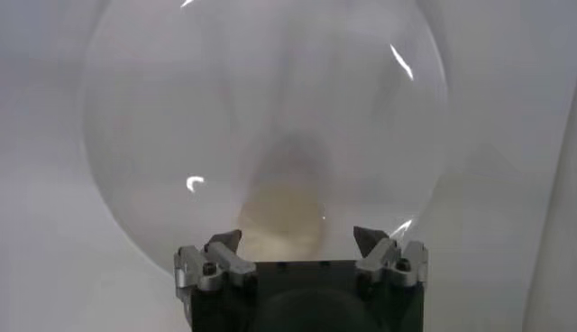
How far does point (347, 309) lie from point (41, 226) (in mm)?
283

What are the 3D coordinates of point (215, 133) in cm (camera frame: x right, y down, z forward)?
(-6.8, -3.4, 26.8)

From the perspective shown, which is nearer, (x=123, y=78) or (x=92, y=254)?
(x=123, y=78)

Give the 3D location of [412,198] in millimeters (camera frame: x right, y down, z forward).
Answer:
(118, 26, 287)

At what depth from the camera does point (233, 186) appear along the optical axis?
278 millimetres

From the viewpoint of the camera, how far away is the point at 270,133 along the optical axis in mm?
275

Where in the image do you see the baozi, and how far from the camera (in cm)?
(280,220), 27.9 cm

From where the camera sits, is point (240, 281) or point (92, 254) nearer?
point (240, 281)

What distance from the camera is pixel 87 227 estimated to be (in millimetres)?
268

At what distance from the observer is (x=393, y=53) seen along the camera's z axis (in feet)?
0.876

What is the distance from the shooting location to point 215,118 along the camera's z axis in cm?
26.6

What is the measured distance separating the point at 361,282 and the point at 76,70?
278mm

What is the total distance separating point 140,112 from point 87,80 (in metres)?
0.043

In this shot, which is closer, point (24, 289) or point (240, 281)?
point (240, 281)

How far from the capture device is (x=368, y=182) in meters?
0.290

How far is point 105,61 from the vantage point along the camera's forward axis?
0.764 ft

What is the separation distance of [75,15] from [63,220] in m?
0.176

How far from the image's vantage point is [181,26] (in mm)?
245
